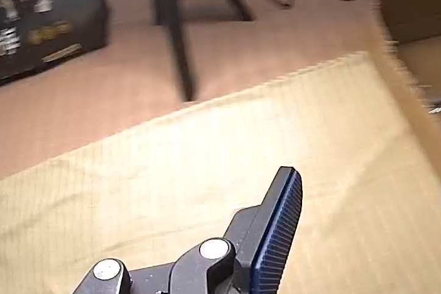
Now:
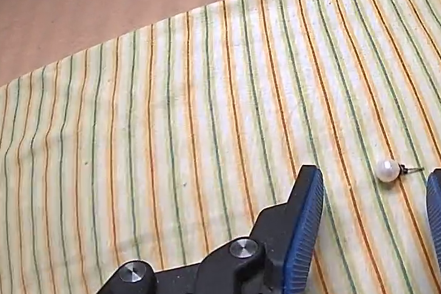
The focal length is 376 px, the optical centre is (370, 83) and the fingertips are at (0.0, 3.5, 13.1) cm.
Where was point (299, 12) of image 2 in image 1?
[207, 122]
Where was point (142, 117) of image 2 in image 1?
[122, 184]
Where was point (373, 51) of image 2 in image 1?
[249, 146]
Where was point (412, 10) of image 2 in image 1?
[274, 115]
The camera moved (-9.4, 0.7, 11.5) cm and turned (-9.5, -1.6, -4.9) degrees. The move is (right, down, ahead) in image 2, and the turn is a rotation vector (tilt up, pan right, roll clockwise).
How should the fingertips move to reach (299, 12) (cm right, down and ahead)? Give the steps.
In image 1: (207, 122)
Lens distortion: too large to triangulate
Depth ~ 17.9 cm
Right of the camera ~ -3.5 cm
Down from the camera ~ -3.5 cm
From the fingertips = (right, down, depth) - fingertips = (-3.5, -3.5, 17.9) - (0.0, 3.5, 13.1) = (-3.5, -7.0, 4.8) cm
Would the fingertips close on that exact spot? no
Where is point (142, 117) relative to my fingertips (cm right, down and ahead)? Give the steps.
In image 1: (122, 184)
Lens distortion: too large to triangulate
Depth ~ 13.6 cm
Right of the camera ~ -9.6 cm
Down from the camera ~ 1.5 cm
From the fingertips = (right, down, depth) - fingertips = (-9.6, 1.5, 13.6) - (0.0, 3.5, 13.1) = (-9.6, -2.0, 0.5) cm
Would the fingertips close on that exact spot? no
